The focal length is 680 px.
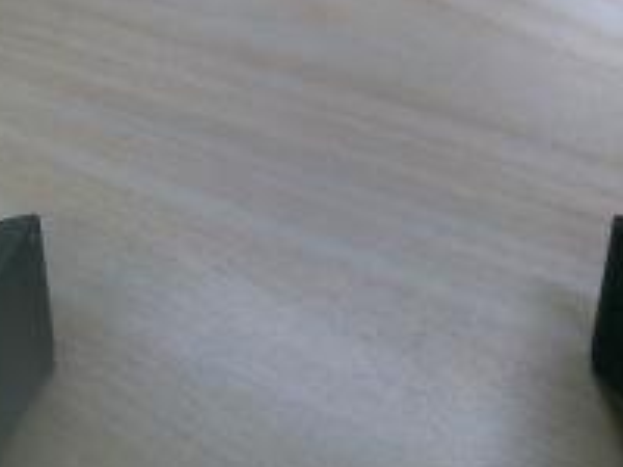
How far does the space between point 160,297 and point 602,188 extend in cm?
8.4

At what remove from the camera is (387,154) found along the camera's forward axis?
13.0 cm

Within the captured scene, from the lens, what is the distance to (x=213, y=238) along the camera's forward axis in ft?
0.39

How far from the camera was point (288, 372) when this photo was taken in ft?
0.36

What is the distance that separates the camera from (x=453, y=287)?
0.390 feet

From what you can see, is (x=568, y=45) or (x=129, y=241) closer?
(x=129, y=241)

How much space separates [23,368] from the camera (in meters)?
0.08

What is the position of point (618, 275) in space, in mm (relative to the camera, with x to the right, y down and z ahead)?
(39, 5, 91)

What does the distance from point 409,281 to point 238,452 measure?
41mm

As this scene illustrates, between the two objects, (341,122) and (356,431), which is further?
(341,122)

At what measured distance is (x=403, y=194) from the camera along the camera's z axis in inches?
4.98

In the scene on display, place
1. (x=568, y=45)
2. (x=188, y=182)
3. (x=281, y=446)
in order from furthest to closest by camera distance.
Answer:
(x=568, y=45) → (x=188, y=182) → (x=281, y=446)

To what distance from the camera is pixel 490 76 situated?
0.462ft

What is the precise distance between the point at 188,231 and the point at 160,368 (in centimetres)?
2.5

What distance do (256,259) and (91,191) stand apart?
0.111ft

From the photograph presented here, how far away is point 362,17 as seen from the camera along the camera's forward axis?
14.6 cm

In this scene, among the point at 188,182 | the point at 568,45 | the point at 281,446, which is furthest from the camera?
the point at 568,45

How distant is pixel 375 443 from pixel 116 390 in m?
0.04

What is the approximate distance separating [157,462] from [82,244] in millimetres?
40

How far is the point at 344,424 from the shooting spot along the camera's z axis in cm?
10.7

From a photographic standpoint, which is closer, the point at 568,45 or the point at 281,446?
the point at 281,446

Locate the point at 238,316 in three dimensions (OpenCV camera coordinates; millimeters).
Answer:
(-12, 14, 114)

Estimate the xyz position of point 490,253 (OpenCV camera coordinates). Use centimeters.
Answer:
(3.1, 0.3, 12.2)
